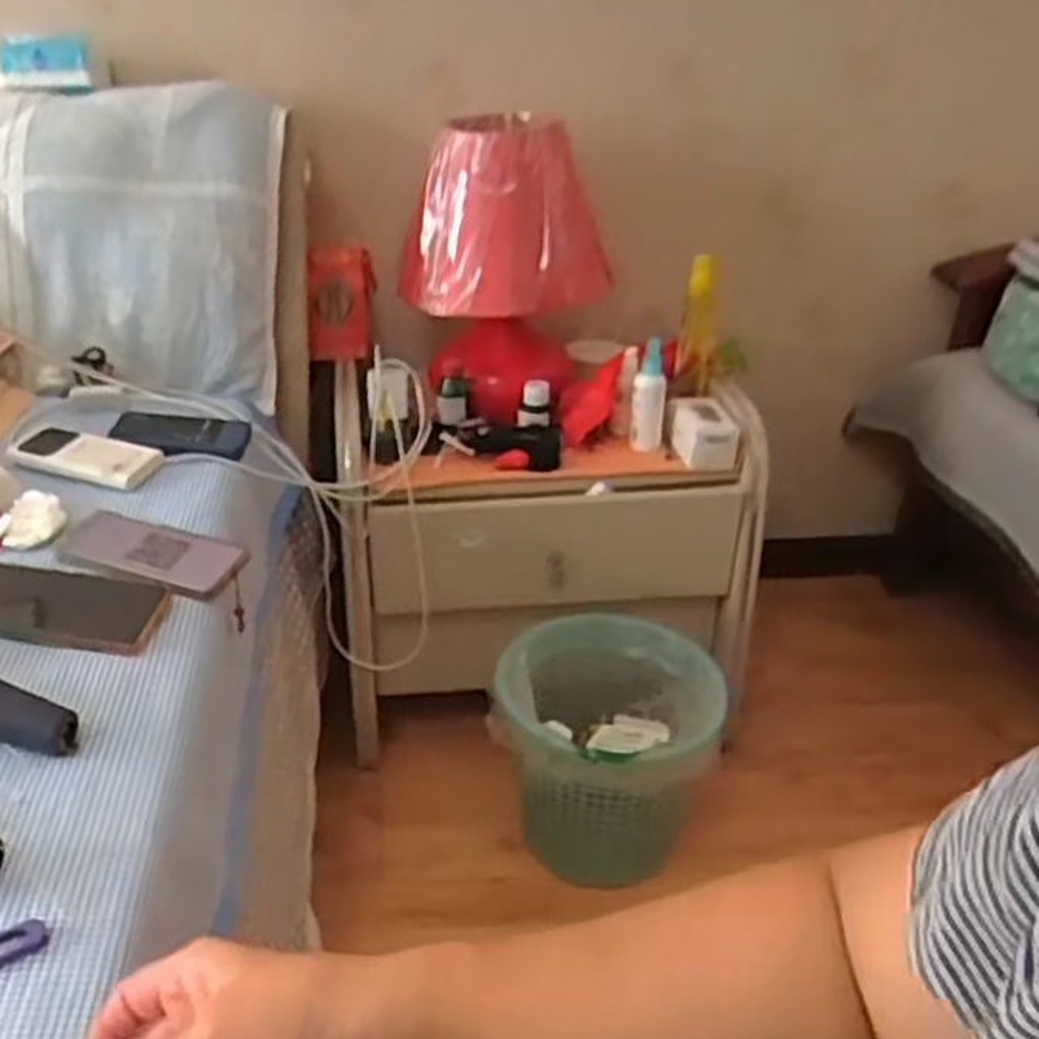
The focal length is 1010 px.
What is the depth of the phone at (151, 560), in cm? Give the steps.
Opposite edges: (64, 532), (235, 576)
Real size parallel to the image plane ≈ 15.4 cm
Size in pixels = sqrt((235 - 64)^2 + (576 - 532)^2) = 177 px
Distance = focal length * real size / size in pixels = 1010 * 15.4 / 177 = 87.9 cm
